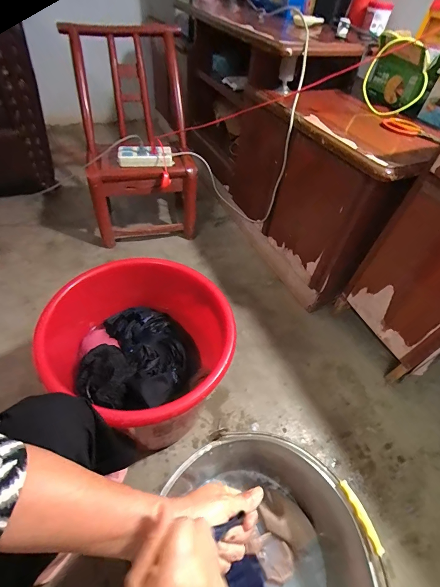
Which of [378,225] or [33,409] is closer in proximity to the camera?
[33,409]

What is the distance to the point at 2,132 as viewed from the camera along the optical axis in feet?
3.698

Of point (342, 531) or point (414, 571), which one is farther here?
point (414, 571)

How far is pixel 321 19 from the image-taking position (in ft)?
3.553

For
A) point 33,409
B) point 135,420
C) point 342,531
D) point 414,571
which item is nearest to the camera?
point 33,409

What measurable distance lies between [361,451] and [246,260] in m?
0.729

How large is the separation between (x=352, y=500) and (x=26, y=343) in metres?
0.881

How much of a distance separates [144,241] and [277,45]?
777mm

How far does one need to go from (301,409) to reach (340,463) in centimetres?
15.3

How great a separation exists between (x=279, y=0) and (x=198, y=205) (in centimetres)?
80.7

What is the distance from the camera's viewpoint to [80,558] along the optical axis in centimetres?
58.4

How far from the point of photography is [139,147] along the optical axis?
1.053 meters

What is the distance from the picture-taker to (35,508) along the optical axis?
0.906 feet

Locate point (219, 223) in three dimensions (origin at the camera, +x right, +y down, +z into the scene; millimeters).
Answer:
(-3, -326, 1409)

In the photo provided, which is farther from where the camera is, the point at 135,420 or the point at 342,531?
the point at 342,531

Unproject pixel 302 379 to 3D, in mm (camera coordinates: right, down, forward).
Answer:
(246, 255, 891)

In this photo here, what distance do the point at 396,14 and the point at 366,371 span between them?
4.591ft

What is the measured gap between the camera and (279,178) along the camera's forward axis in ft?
3.162

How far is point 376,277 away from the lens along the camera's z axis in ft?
2.691

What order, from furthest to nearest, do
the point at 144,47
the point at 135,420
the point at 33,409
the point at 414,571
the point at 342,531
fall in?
the point at 144,47, the point at 414,571, the point at 342,531, the point at 135,420, the point at 33,409

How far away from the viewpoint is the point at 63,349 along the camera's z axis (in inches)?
27.24

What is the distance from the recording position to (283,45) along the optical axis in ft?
2.630

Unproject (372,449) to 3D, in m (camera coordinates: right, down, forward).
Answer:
(0.396, 0.407, 0.783)
